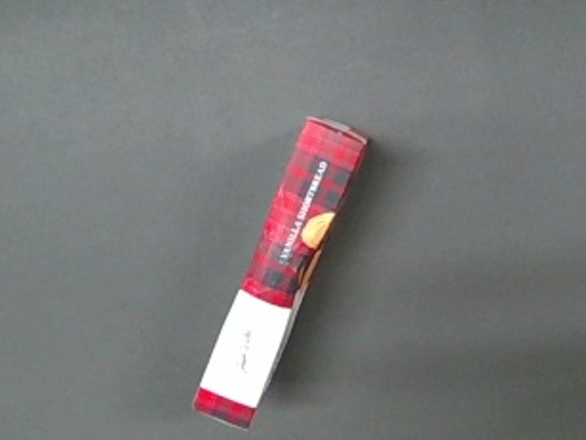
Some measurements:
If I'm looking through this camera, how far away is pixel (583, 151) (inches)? It's 20.7 inches away.
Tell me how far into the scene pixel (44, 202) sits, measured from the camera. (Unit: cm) 57.4 centimetres from the camera.
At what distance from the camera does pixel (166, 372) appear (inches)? Somewhere near 23.0 inches.
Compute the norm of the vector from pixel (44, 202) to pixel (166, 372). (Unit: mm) Close to 160 millimetres.
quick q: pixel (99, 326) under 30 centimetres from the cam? No
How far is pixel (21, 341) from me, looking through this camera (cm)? Estimated at 59.2 centimetres.
